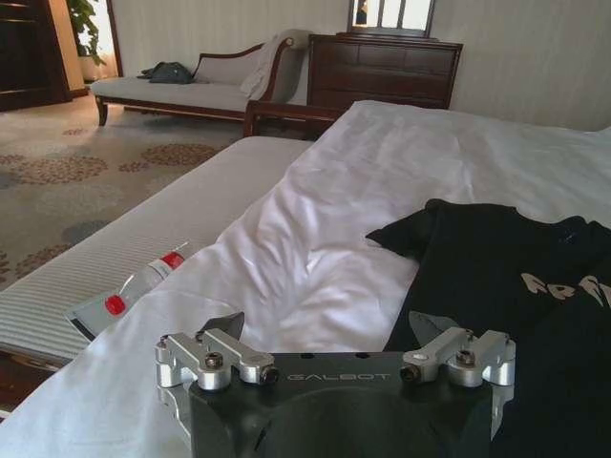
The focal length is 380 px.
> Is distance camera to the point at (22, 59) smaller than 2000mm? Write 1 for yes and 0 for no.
0
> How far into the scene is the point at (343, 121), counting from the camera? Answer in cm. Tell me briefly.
The point at (343, 121) is at a depth of 136.9cm.
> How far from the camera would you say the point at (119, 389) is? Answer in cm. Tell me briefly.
The point at (119, 389) sits 31.0cm from the camera.
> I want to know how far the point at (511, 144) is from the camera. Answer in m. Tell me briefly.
The depth of the point at (511, 144) is 1.150m.
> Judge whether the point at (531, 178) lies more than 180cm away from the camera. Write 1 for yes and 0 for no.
0
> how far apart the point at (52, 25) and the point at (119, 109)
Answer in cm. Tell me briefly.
The 3D distance between the point at (52, 25) and the point at (119, 109) comes to 102.9cm.
